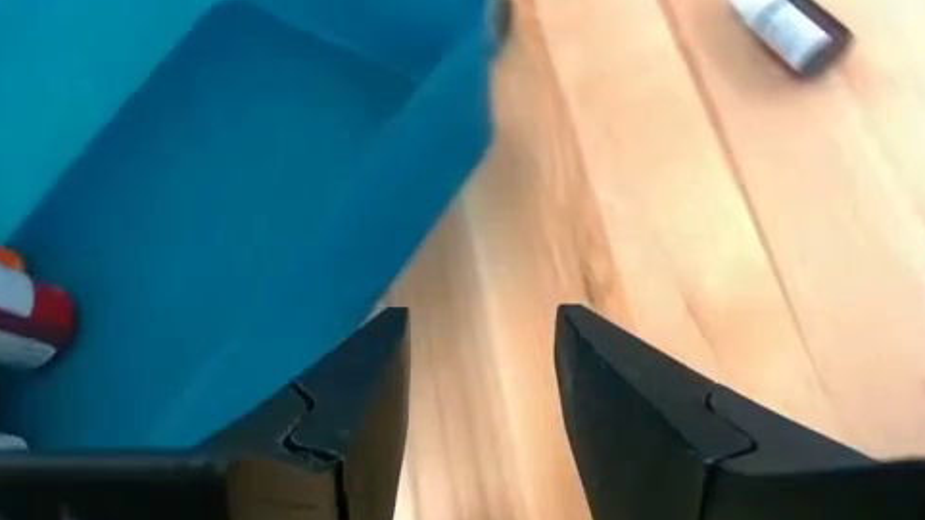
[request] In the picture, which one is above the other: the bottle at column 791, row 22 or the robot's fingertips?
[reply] In the picture, the bottle at column 791, row 22 is above the robot's fingertips.
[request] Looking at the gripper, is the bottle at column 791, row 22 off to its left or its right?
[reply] I'd say right.
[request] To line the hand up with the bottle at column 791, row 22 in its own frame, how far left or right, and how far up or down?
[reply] Go 10.5 cm to the right and 5.0 cm up.
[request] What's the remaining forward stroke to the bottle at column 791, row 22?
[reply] 11.1 cm or so.
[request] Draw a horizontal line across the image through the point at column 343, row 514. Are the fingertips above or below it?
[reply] The fingertips appear above the point at column 343, row 514 in the image.
